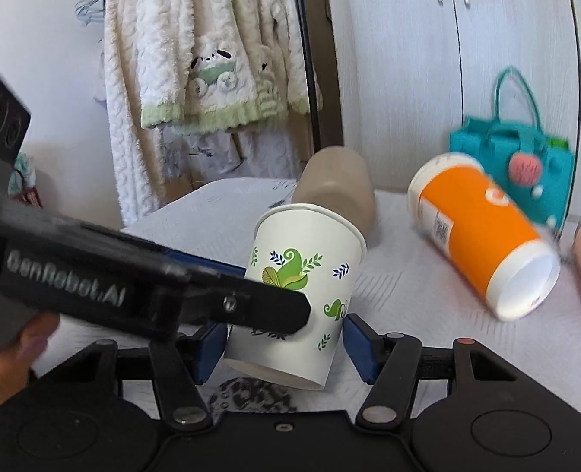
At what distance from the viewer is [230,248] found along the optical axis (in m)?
0.312

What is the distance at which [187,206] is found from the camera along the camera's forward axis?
42.0 cm

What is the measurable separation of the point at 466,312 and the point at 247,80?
2.227 ft

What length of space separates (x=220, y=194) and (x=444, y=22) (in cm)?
72.9

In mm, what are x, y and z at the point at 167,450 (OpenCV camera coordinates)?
(-21, 37, 43)

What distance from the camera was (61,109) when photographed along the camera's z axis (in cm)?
102.1

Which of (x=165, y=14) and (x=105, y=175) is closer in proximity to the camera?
(x=165, y=14)

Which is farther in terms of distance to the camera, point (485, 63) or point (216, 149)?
point (216, 149)

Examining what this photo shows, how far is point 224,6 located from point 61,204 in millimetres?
1055

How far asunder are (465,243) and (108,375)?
0.223 m

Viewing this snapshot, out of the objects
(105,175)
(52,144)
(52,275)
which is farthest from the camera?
(105,175)

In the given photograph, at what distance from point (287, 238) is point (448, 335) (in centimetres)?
12.5

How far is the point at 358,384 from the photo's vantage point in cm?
16.0

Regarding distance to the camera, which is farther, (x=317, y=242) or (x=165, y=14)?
(x=165, y=14)

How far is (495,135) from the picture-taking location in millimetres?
578

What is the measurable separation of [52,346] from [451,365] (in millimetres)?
268

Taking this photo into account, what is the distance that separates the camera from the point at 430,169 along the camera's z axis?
0.259 m

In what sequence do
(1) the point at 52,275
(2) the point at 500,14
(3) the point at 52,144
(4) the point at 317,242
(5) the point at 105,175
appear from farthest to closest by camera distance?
1. (5) the point at 105,175
2. (3) the point at 52,144
3. (2) the point at 500,14
4. (4) the point at 317,242
5. (1) the point at 52,275

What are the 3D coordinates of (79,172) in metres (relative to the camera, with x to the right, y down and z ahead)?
(-0.920, -0.289, 1.172)

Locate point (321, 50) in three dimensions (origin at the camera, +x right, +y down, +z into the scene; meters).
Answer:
(0.112, -0.665, 1.009)

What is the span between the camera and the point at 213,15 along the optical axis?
599 mm

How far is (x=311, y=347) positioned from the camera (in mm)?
127

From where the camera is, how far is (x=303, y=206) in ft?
0.491
